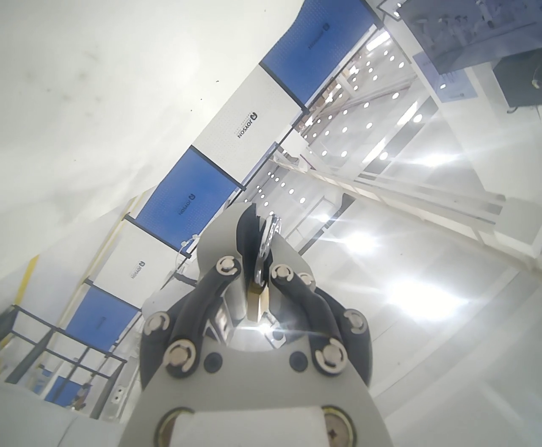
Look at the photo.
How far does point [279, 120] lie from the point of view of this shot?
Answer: 109.5in
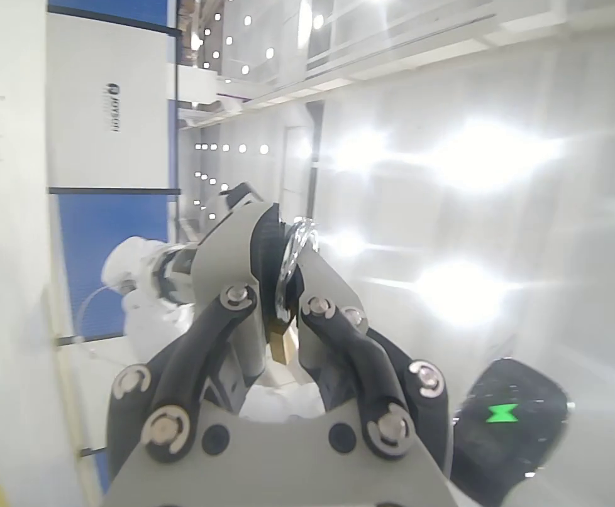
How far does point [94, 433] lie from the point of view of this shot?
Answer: 140.6in
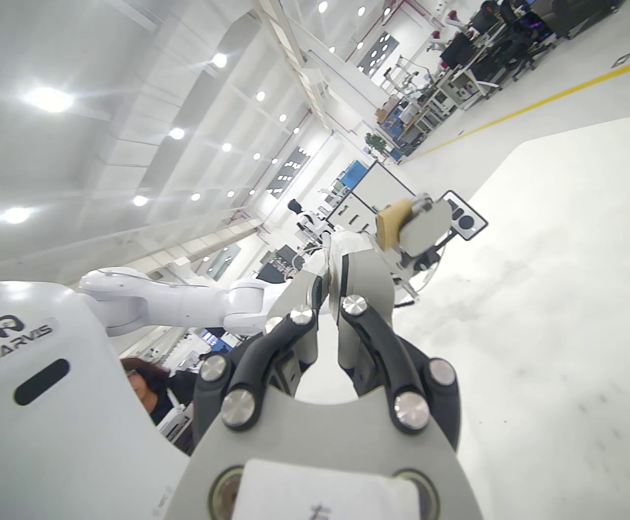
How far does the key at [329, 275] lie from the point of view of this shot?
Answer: 4.4in
